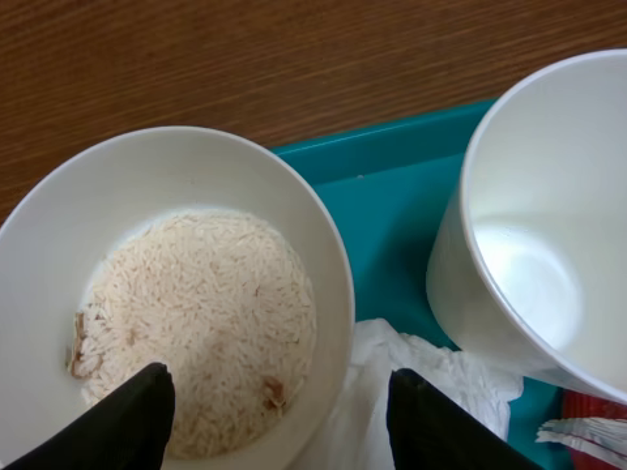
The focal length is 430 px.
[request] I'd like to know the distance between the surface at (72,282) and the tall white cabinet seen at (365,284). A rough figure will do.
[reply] I can't find the tall white cabinet in this picture.
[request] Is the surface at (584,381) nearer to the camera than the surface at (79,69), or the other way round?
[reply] Depth-wise, of the surface at (79,69) and the surface at (584,381), the nearer is the surface at (584,381).
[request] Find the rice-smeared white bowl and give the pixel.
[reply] (20,274)
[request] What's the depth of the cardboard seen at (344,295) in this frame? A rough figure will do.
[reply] No cardboard in view, so I can't say.
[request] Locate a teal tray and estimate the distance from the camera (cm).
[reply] (385,182), 18 centimeters
